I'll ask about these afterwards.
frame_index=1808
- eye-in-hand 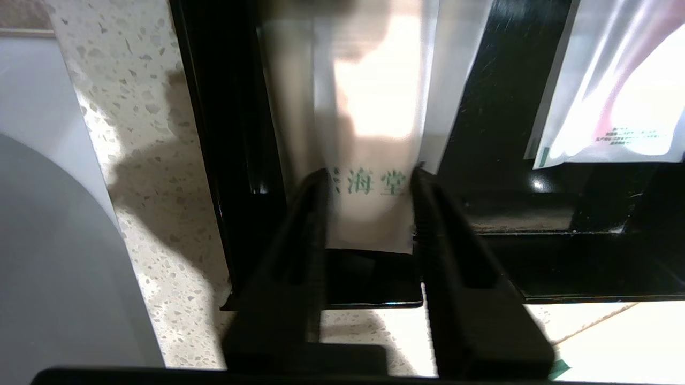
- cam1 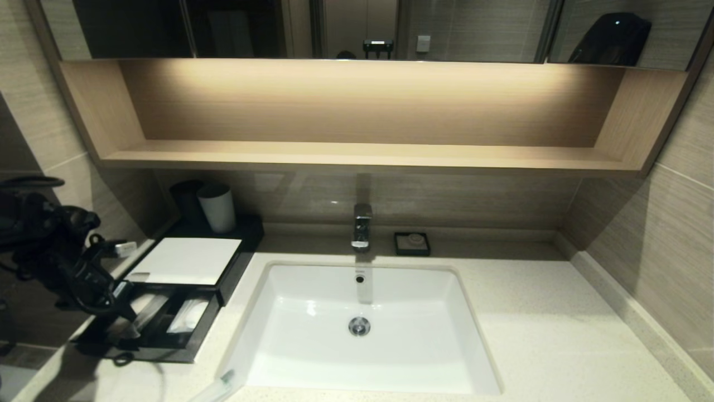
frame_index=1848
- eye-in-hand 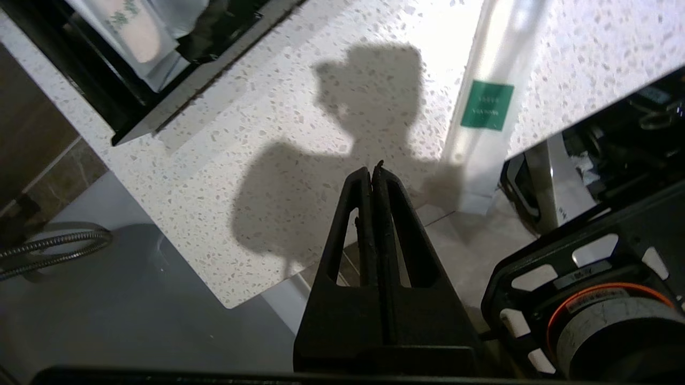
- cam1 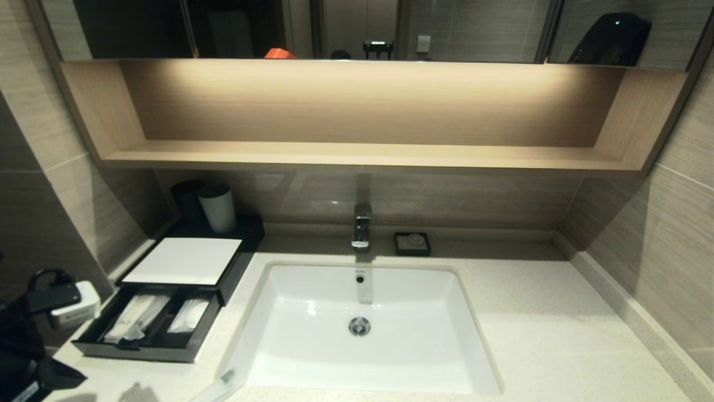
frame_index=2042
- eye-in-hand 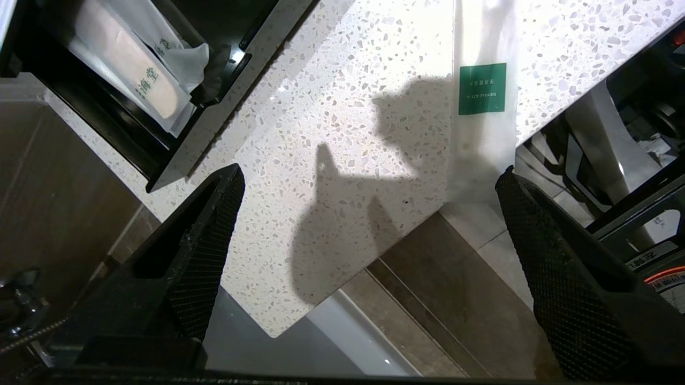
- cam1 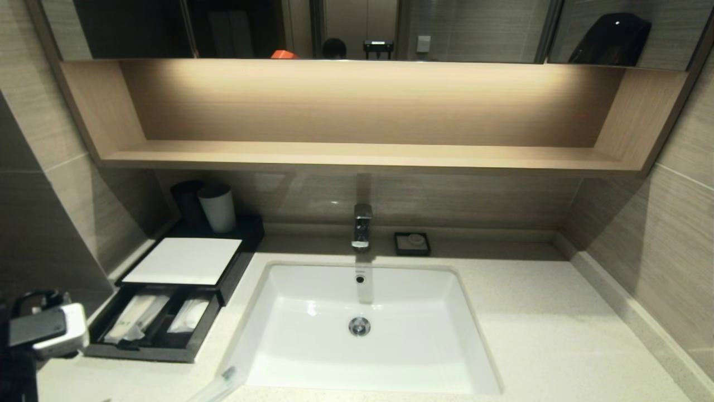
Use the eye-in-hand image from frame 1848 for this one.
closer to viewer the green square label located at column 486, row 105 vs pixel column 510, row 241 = the green square label located at column 486, row 105
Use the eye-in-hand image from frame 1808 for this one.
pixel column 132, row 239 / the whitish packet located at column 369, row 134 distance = 14 cm
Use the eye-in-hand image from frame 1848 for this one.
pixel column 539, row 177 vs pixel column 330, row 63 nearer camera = pixel column 330, row 63
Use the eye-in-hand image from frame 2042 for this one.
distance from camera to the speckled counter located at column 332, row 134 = 25 cm
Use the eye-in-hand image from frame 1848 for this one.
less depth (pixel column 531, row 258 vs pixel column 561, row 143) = pixel column 531, row 258
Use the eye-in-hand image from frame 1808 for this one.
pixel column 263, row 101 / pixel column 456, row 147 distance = 9 cm
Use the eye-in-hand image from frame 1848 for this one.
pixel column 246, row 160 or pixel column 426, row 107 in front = pixel column 426, row 107
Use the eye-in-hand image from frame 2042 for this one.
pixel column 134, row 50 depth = 24 cm
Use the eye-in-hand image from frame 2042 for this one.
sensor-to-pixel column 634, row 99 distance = 72 cm
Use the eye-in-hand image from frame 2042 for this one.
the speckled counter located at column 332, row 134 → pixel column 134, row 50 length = 15 cm
